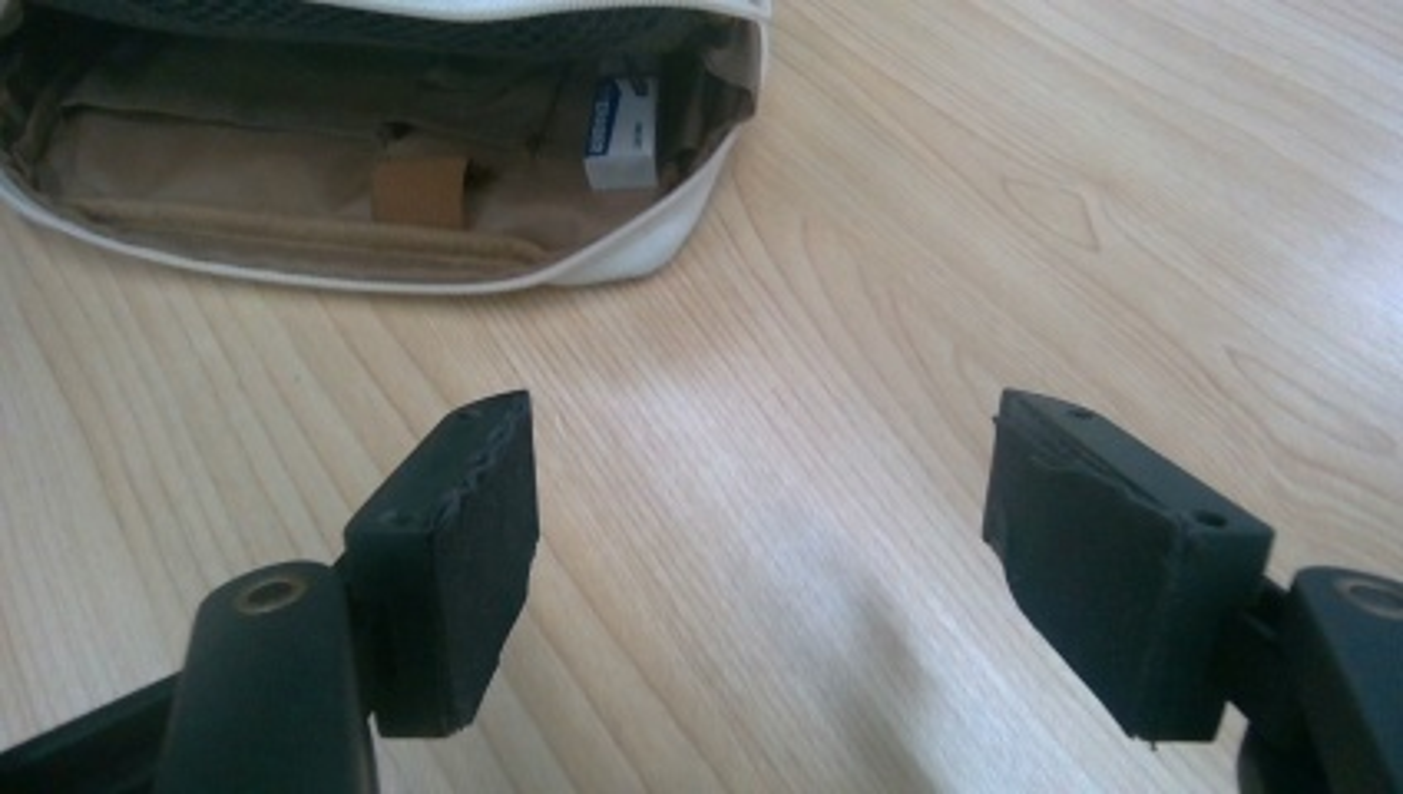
[INFO] the small blue-and-white box measured width: 1.7 centimeters.
[INFO] the small blue-and-white box range from camera: 18.6 centimeters.
